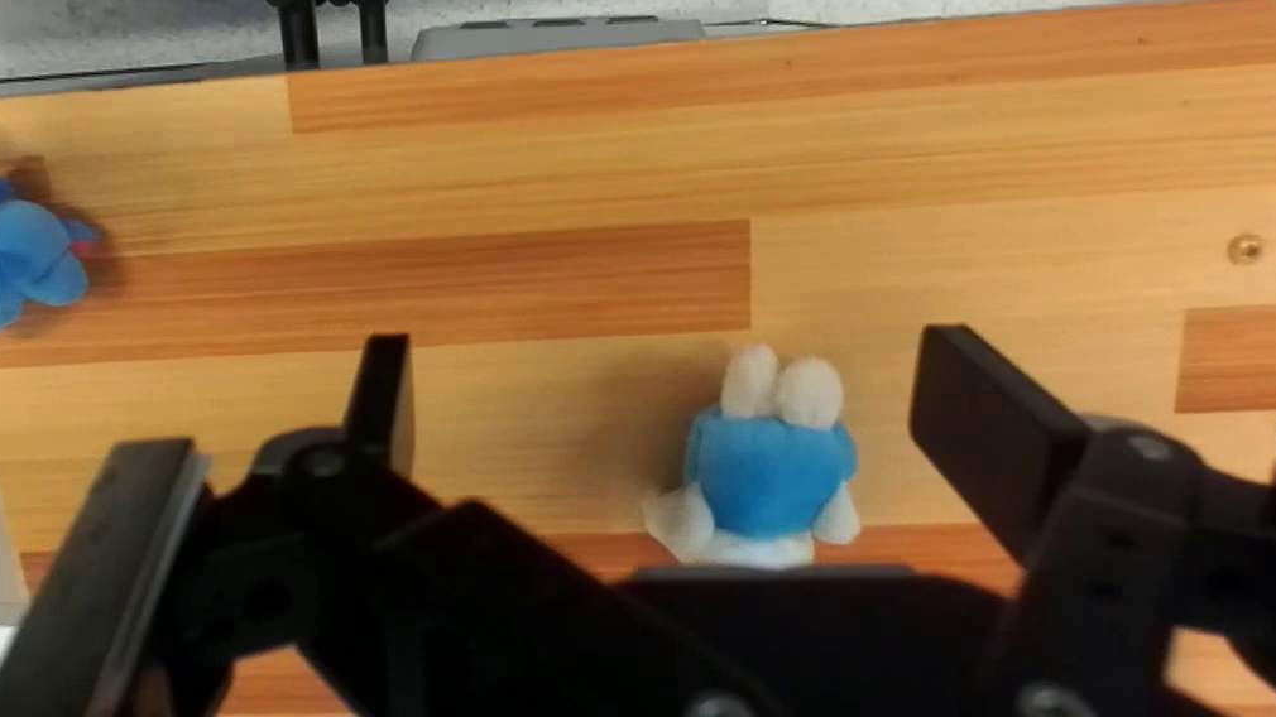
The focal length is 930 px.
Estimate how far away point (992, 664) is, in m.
0.07
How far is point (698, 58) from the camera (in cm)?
23.5
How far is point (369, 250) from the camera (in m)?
0.26
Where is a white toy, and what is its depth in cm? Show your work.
Pixel: (768, 476)
Endpoints: (684, 462), (855, 452)
Apparent span = sqrt((855 - 684)^2 + (462 - 452)^2) = 171 px
Actual span ≈ 4.4 cm
Depth = focal length * actual span / apparent span = 930 * 4.4 / 171 = 23.9 cm
